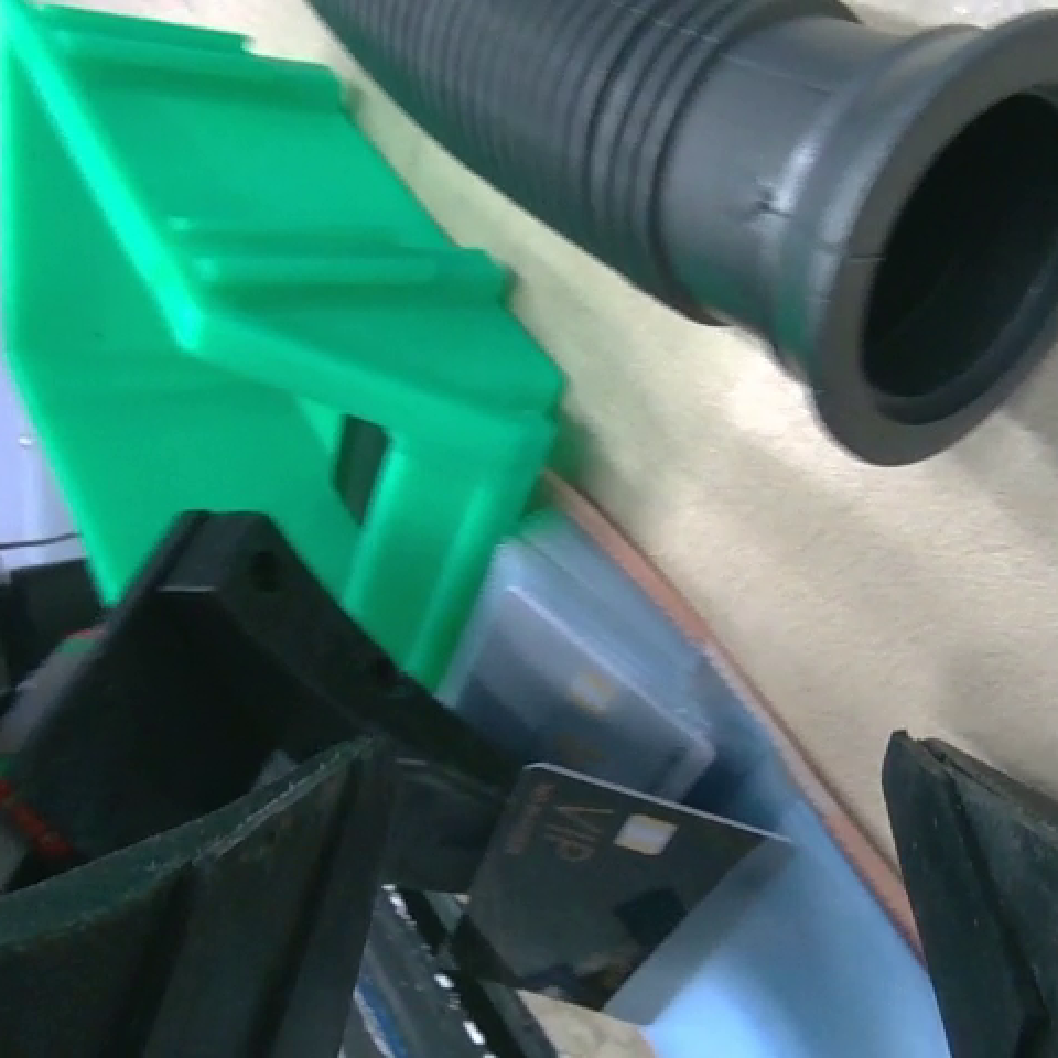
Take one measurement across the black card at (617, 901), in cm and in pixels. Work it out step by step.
True size: about 5.2 cm
Opposite edges: (483, 860), (718, 933)
Size in pixels = sqrt((718 - 483)^2 + (933 - 860)^2) = 246 px
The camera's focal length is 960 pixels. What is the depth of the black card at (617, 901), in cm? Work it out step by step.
Depth = focal length * true size / size in pixels = 960 * 5.2 / 246 = 20.3 cm
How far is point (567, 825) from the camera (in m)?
0.186
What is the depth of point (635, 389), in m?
0.203
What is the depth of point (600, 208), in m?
0.133
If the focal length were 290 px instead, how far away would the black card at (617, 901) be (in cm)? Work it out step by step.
Depth = focal length * true size / size in pixels = 290 * 5.2 / 246 = 6.1 cm
